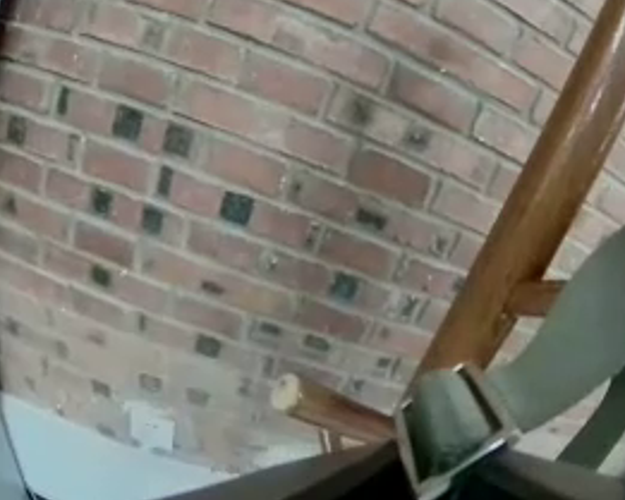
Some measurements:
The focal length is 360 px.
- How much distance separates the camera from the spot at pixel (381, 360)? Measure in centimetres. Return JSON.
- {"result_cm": 56.6}
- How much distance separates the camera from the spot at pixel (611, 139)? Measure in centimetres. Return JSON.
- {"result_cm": 11.5}
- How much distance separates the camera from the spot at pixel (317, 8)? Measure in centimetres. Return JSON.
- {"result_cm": 40.2}
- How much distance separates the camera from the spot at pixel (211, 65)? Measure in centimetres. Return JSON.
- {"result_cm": 44.0}
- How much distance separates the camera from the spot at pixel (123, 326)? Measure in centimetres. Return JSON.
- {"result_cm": 58.8}
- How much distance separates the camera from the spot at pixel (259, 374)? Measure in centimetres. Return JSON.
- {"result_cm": 59.6}
